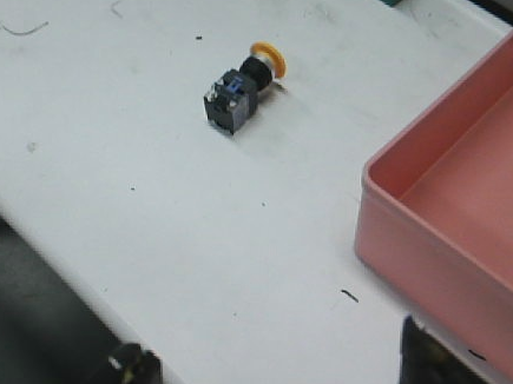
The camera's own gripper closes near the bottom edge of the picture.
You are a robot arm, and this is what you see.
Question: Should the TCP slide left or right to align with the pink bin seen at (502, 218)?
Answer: Going by the photo, right.

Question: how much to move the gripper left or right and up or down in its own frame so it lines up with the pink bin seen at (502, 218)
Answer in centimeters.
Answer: Move 18 cm right and 9 cm down.

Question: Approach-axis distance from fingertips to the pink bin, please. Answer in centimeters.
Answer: That'd be 34 cm.

